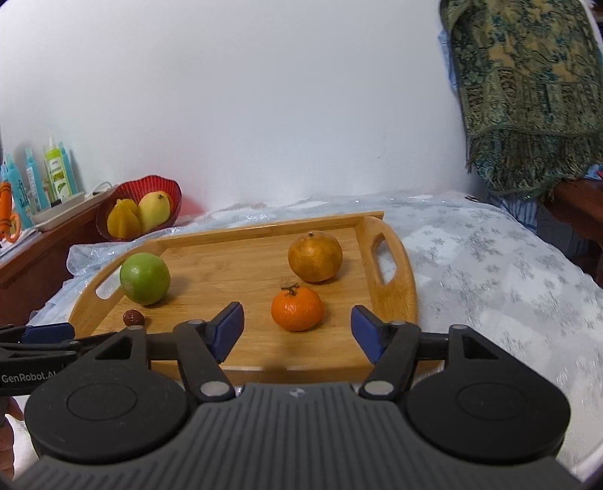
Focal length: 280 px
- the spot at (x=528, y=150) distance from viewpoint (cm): 45.4
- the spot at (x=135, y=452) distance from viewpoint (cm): 3.3
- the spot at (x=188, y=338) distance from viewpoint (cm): 8.3
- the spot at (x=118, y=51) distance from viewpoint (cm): 54.1
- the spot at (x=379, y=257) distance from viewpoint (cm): 30.5
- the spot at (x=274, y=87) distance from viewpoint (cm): 59.3
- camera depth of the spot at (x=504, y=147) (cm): 44.2
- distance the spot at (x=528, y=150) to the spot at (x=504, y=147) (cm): 9.8
